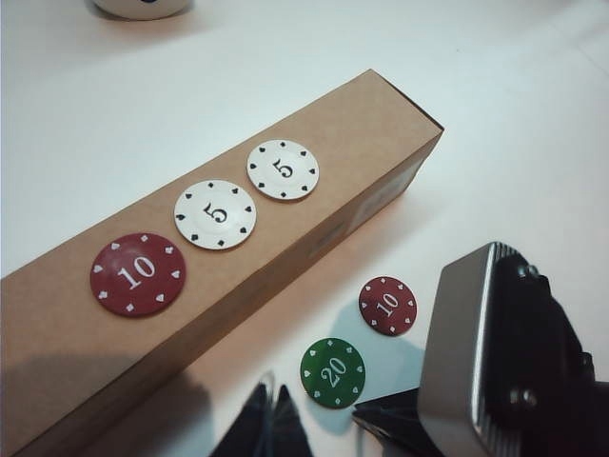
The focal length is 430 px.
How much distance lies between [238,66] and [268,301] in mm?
199

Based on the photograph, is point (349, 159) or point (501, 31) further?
point (501, 31)

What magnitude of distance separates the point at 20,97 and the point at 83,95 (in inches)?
1.56

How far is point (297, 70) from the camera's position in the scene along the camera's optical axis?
14.26 inches

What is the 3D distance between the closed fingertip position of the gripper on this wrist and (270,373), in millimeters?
158

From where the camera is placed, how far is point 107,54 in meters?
0.33

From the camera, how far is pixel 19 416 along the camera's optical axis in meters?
0.16

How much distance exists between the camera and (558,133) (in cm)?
39.1

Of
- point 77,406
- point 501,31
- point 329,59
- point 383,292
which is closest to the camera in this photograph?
point 77,406

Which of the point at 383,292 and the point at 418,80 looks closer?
the point at 383,292

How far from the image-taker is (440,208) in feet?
1.07

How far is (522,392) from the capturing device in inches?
5.03

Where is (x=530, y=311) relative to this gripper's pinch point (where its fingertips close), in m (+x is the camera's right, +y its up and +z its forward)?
(0.079, 0.011, 0.045)

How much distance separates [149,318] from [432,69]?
1.097 ft

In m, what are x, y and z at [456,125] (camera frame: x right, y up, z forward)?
(0.123, 0.089, 0.370)

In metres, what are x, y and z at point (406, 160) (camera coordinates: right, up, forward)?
(0.056, 0.041, 0.255)

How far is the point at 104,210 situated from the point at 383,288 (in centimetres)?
18.4

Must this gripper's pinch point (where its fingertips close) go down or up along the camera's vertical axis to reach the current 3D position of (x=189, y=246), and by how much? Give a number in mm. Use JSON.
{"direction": "up", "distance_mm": 30}

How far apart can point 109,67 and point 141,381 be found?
9.49 inches

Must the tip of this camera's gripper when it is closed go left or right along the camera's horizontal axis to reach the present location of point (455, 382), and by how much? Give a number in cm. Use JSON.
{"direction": "right", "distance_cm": 5.2}

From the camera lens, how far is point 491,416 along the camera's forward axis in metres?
0.13

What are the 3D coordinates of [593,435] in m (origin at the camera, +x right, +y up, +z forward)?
(0.102, -0.075, 0.157)

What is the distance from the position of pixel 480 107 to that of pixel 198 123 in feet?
0.80

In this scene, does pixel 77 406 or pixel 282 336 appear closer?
pixel 77 406

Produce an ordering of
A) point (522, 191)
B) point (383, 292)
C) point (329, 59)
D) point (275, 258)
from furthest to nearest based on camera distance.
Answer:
1. point (329, 59)
2. point (522, 191)
3. point (383, 292)
4. point (275, 258)

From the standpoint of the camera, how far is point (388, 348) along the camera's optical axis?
267 millimetres

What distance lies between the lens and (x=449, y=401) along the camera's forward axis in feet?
0.43
